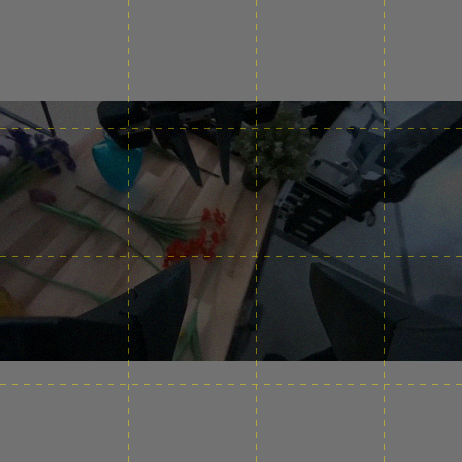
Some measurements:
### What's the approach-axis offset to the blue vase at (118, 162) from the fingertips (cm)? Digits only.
35.8

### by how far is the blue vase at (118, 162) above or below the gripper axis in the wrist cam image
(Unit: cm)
3.1 up

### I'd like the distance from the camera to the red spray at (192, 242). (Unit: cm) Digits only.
45.8

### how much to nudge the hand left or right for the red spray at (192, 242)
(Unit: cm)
9.0 to the left

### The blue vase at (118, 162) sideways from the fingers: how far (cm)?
22.7 to the left

